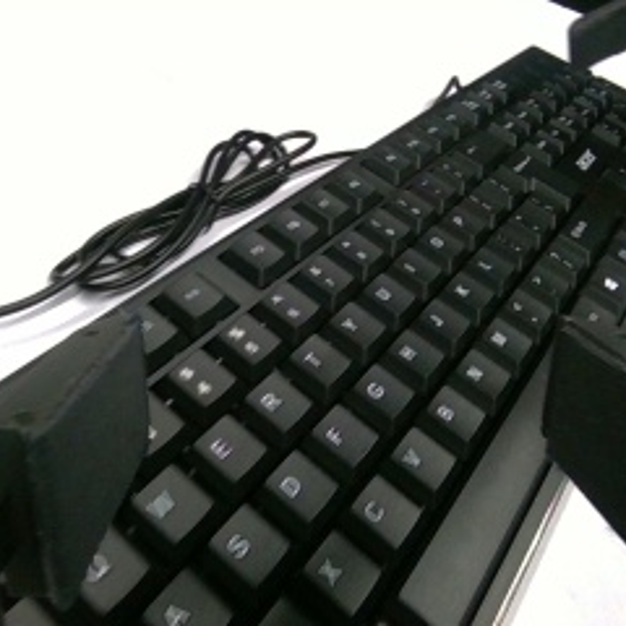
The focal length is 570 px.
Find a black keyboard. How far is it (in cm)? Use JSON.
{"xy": [348, 481], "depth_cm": 14.2}
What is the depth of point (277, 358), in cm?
16.3
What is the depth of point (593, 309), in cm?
20.2
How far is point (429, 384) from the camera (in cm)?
16.7
